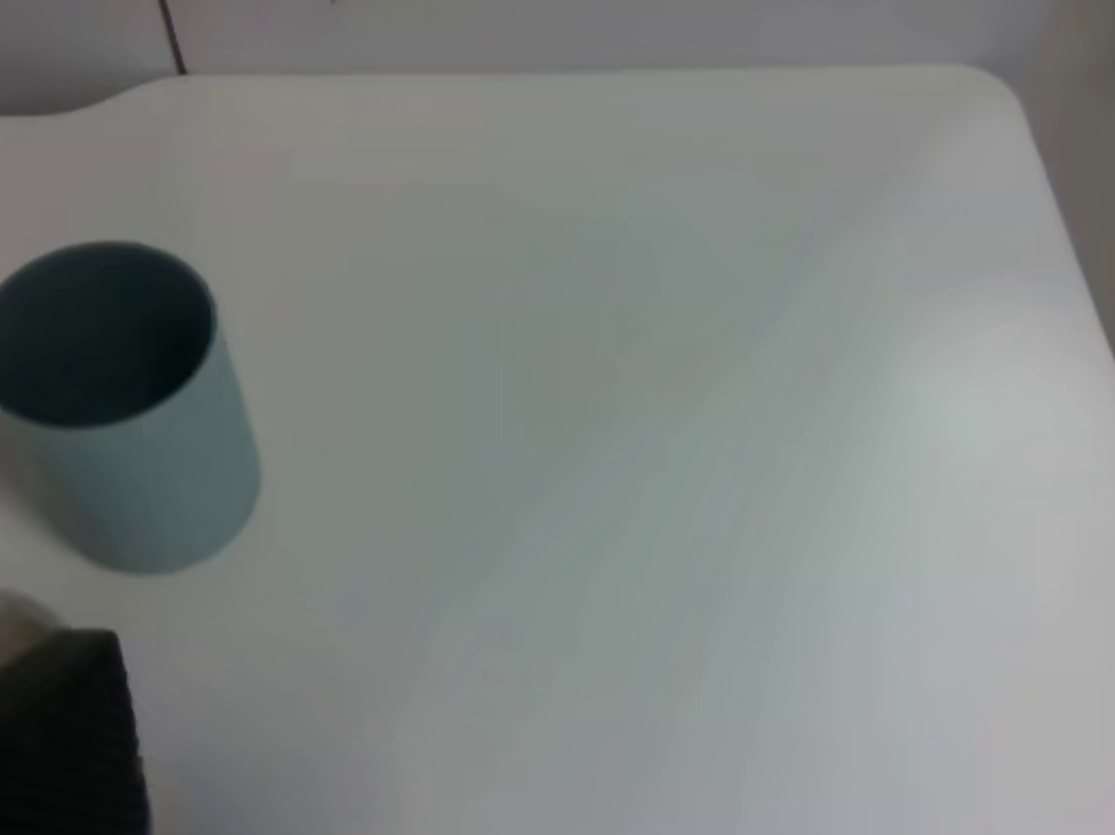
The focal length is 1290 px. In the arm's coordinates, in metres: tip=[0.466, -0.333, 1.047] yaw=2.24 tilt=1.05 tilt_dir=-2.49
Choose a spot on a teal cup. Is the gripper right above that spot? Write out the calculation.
Teal cup: pixel (102, 372)
Going straight down, the gripper lands: below the image
Offset right in the image ≈ -0.165 m
Offset up in the image ≈ 0.224 m
Image right, in the arm's axes = (cos(yaw), sin(yaw)) = (cos(2.24), sin(2.24)) = (-0.620, 0.784)
Image up, in the arm's axes = (-sin(yaw), cos(yaw)) = (-0.784, -0.620)
Move = offset right × image right + offset up × image up = -0.165 × (-0.620, 0.784) + 0.224 × (-0.784, -0.620) = (-0.073, -0.268) m
Target = tip + move = (0.466, -0.333) + (-0.073, -0.268) = (0.393, -0.601) m
Distance to move = √((-0.073)² + (-0.268)²) = 0.278 m
Lined up (within 0.02 m)? 0.278 ≥ 0.02, so no
